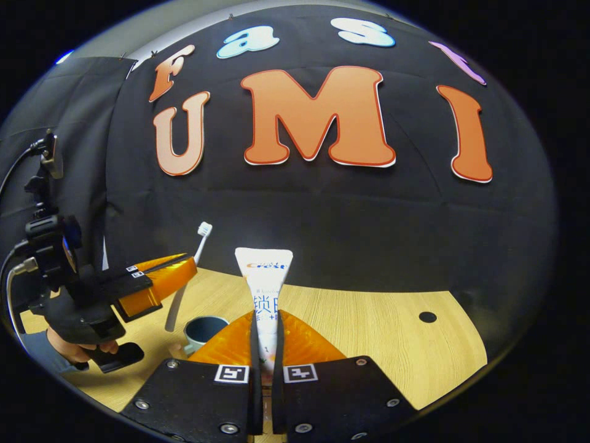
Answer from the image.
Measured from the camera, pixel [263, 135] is 43.6 centimeters away.
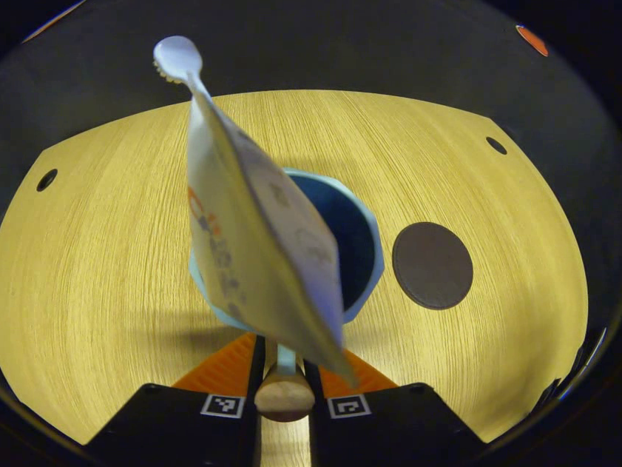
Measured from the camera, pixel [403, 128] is 37.4 centimeters away.
